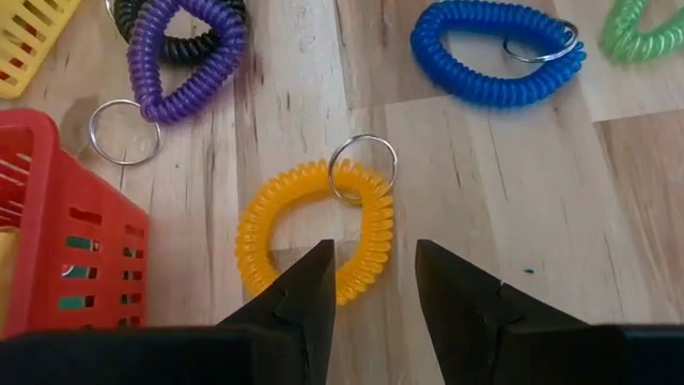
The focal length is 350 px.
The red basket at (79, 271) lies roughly 0.081 meters from the fingertips.
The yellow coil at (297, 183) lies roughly 0.039 meters from the fingertips.
